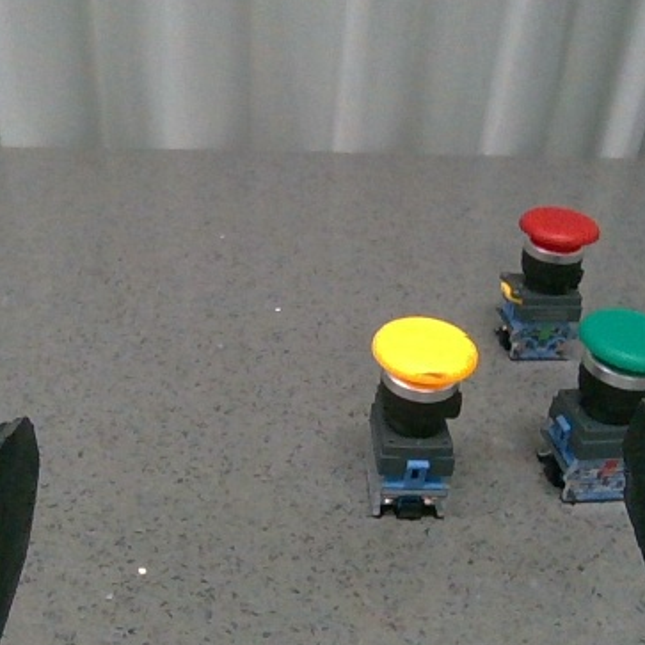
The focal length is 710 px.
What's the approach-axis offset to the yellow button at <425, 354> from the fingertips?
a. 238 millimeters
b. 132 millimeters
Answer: b.
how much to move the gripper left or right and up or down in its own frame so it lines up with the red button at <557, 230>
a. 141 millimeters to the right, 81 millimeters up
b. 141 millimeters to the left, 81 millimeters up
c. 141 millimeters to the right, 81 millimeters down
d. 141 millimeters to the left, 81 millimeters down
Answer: c.
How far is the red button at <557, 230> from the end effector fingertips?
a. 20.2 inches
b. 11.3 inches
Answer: b.
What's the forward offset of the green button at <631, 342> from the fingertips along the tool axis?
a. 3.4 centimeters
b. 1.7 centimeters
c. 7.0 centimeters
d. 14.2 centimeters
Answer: d.
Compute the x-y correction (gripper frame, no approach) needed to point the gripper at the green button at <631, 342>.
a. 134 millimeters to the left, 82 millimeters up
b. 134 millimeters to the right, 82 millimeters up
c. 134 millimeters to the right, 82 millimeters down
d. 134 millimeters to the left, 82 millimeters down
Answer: c.
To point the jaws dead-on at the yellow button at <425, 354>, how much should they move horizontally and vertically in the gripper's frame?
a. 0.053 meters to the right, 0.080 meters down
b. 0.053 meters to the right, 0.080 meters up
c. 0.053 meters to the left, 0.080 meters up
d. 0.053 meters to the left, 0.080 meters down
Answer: a.
